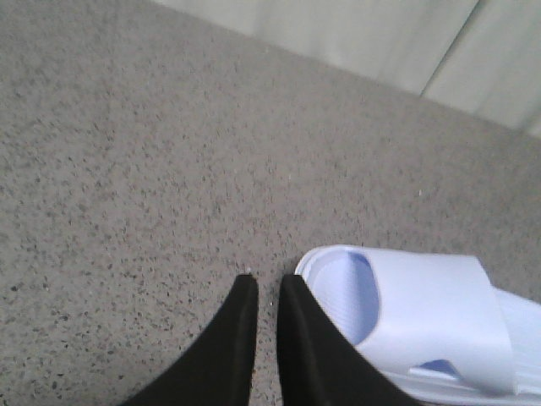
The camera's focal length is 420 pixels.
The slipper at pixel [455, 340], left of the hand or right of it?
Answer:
Right
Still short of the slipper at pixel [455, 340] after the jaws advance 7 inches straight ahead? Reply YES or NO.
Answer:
NO
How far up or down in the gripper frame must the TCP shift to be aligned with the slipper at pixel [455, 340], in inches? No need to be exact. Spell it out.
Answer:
Down: four inches
